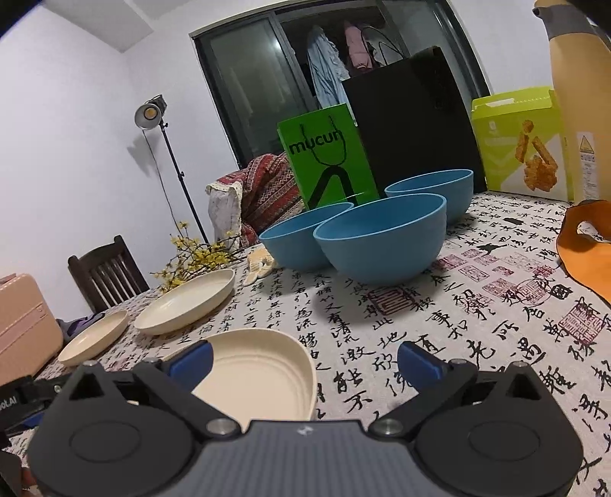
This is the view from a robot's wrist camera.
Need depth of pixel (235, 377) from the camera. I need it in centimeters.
23.3

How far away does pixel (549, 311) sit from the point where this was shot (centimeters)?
15.6

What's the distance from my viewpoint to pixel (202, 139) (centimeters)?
178.5

